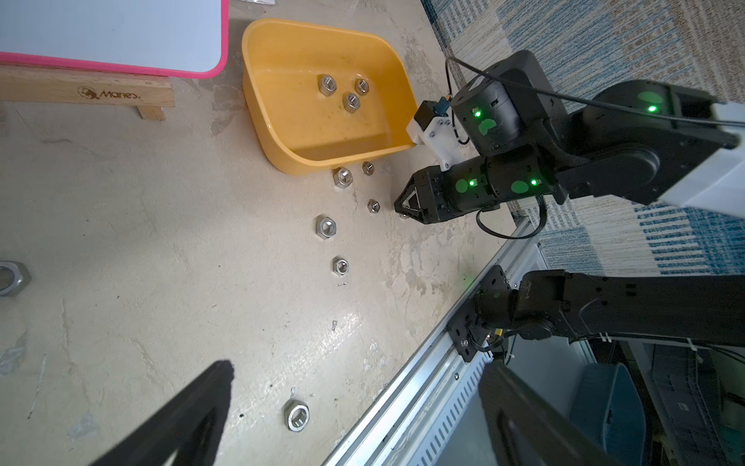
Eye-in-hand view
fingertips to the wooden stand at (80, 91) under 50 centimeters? Yes.
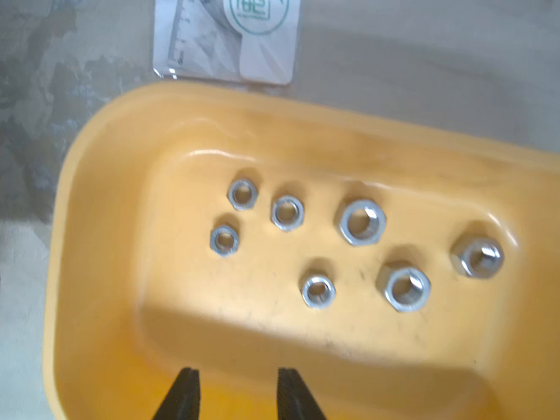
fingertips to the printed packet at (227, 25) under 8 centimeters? No.
